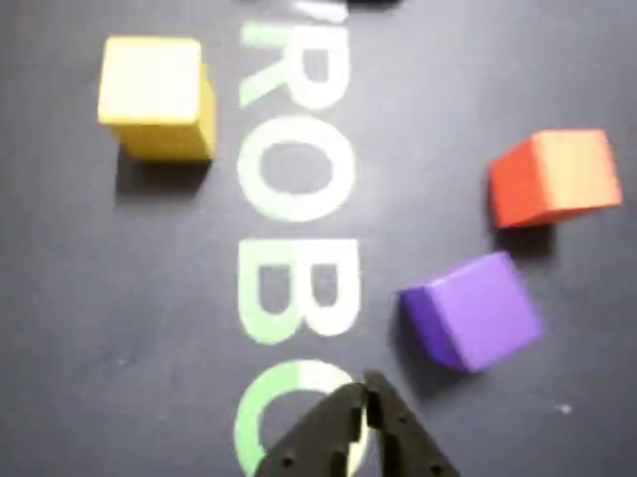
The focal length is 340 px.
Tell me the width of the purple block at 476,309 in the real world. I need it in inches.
1.4 inches

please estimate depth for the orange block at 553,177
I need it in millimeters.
105 millimeters

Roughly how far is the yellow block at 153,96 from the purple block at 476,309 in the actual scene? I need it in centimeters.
10.1 centimeters

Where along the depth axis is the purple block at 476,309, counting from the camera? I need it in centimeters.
9.6 centimeters

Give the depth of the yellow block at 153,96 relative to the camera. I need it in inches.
3.4 inches

